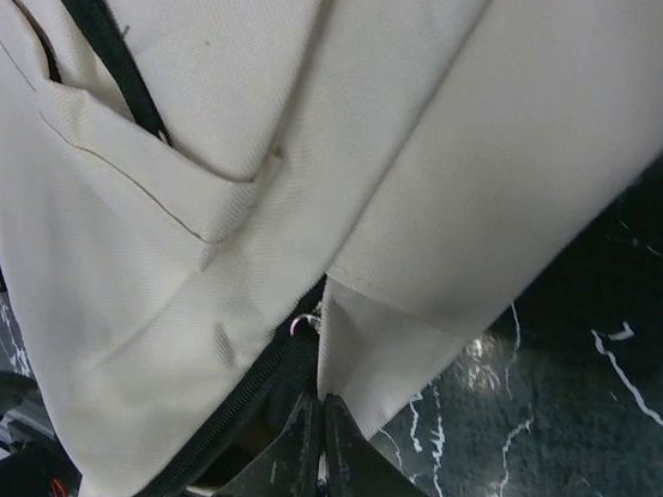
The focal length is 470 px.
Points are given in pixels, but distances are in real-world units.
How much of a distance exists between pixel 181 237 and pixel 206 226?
1.7 centimetres

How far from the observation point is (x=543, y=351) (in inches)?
6.25

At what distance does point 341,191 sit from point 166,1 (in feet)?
0.252

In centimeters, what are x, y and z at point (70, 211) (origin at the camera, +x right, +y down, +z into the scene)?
(-12.2, -1.7, 21.7)

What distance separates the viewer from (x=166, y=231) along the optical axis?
169 millimetres

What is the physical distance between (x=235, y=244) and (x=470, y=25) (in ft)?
0.318

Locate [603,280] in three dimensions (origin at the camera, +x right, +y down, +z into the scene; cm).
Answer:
(8.1, 1.0, 14.0)

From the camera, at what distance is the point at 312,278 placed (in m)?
0.153

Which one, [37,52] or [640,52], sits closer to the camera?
[640,52]

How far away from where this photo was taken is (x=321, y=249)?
5.85 inches

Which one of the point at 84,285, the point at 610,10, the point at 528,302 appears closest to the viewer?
the point at 610,10

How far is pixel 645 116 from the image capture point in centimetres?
11.3

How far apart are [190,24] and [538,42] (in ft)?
0.315

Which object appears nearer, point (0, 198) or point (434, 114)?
point (434, 114)

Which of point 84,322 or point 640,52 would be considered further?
point 84,322

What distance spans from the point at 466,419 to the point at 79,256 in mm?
190

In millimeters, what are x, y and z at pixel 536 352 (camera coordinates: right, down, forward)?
(71, 36, 161)

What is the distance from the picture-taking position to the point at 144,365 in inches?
8.16

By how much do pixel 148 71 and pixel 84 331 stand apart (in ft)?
0.454

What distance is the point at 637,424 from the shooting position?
14.7cm

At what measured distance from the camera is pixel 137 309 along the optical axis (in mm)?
201

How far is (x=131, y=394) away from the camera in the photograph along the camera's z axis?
21.4 cm

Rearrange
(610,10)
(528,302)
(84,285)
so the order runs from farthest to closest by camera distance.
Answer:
(84,285) → (528,302) → (610,10)
